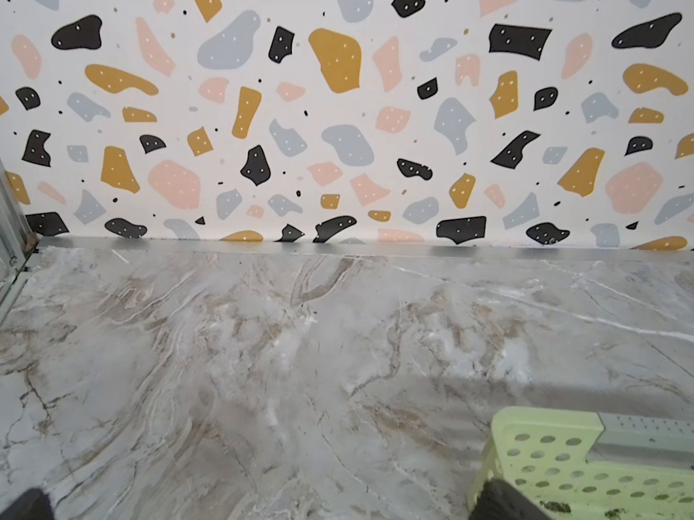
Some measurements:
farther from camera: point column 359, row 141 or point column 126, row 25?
point column 359, row 141
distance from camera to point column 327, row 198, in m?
0.49 m
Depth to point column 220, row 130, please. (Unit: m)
0.42 m
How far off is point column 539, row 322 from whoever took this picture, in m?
0.45 m
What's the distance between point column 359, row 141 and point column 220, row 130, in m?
0.14 m
